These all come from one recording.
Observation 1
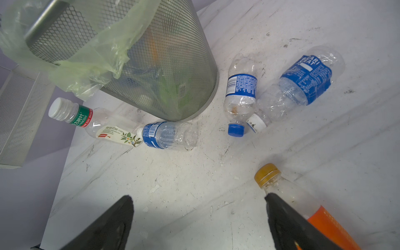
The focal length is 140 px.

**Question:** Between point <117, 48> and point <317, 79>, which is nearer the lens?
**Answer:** point <117, 48>

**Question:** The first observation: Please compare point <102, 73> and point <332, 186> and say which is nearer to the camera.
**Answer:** point <102, 73>

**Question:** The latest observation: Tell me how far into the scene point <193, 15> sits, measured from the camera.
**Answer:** 0.231 m

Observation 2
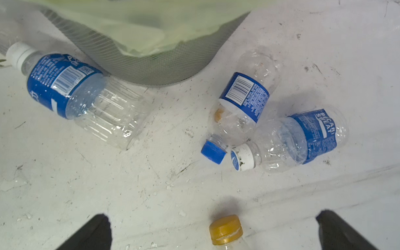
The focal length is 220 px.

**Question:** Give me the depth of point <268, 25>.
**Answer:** 0.351 m

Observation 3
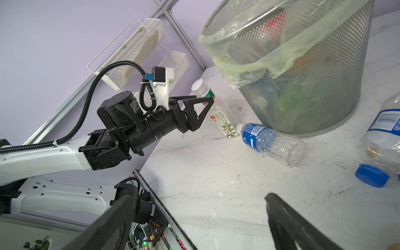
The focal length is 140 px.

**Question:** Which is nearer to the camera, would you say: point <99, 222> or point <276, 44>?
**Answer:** point <99, 222>

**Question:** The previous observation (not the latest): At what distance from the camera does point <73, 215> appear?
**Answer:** 0.285 m

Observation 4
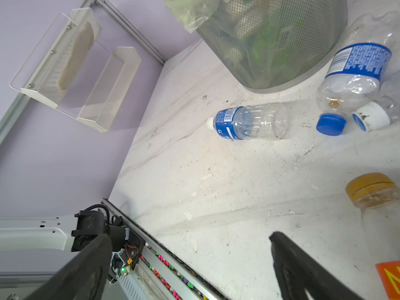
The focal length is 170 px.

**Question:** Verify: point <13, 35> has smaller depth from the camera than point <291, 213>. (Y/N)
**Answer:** N

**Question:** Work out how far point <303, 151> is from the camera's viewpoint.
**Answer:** 0.283 m

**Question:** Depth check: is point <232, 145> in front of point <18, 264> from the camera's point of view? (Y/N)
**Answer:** Y

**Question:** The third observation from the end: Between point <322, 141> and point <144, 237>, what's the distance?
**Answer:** 0.253 m

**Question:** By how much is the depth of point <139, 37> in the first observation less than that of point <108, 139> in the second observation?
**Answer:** 0.139 m

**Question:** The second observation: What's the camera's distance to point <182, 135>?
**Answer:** 0.313 m

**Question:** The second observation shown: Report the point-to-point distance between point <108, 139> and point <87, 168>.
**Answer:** 0.039 m

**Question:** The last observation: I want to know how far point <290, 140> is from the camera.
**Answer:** 0.302 m

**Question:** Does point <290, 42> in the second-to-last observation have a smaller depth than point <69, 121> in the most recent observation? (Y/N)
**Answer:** Y

